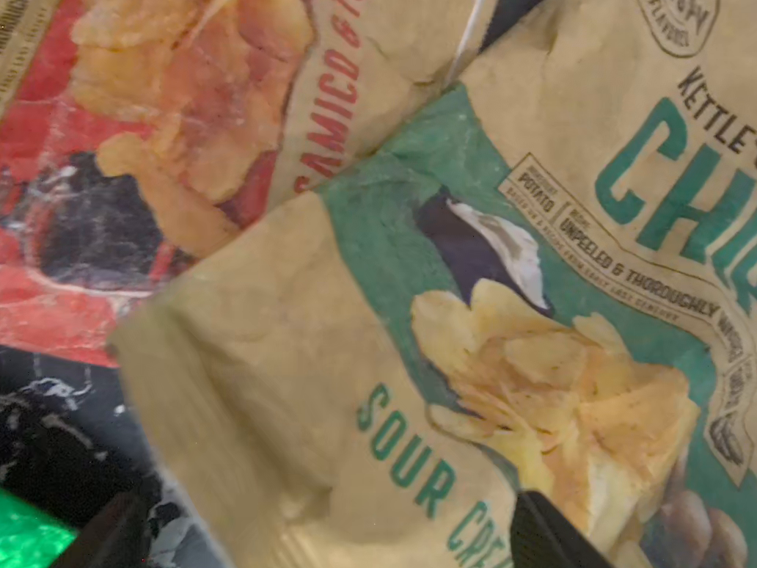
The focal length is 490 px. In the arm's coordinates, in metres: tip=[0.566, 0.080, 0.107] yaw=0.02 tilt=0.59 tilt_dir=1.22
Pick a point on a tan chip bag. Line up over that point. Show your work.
Tan chip bag: at (569, 304)
Where the gripper would land: (286, 424)
Error right in the image: about 0.087 m
Error up in the image: about 0.036 m
Image right, in the arm's axes = (cos(yaw), sin(yaw)) = (cos(0.02), sin(0.02)) = (1.000, 0.020)
Image up, in the arm's axes = (-sin(yaw), cos(yaw)) = (-0.020, 1.000)
Move = error right * image right + error up * image up = 0.087 * (1.000, 0.020) + 0.036 * (-0.020, 1.000) = (0.086, 0.038) m
Goal = tip + move = (0.566, 0.080) + (0.086, 0.038) = (0.652, 0.118) m
Length of the move = sqrt(0.086^2 + 0.038^2) = 0.094 m
Already lined up (within 0.02 m)? 0.094 >= 0.02, so no
